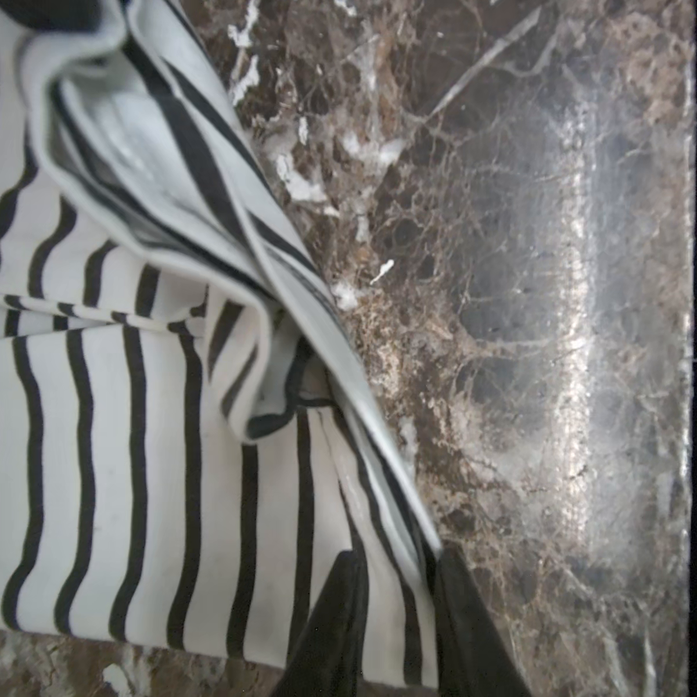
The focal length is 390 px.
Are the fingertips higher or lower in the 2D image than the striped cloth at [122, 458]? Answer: The fingertips are lower in the 2D image.
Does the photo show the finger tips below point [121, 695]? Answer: No.
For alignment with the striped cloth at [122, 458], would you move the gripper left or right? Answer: I'm going with left.
